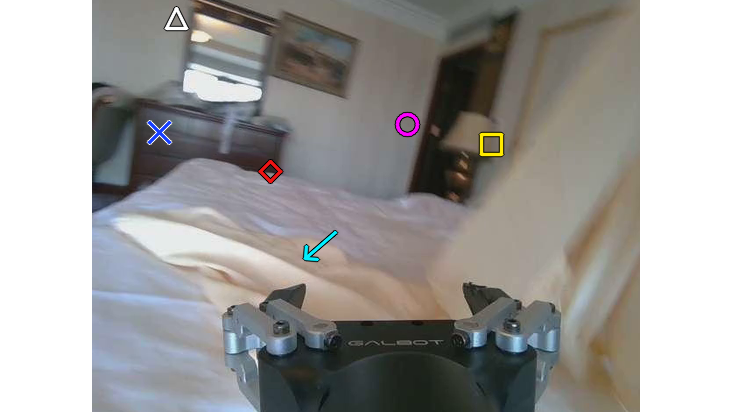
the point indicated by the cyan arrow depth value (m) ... 0.5
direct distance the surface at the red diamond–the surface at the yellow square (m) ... 1.9
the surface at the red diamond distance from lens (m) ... 3.1
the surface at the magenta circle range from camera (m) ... 4.0
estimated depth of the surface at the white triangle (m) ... 3.0
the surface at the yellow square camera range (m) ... 2.7
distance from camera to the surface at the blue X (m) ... 2.8
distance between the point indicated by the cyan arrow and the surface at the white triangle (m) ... 3.5
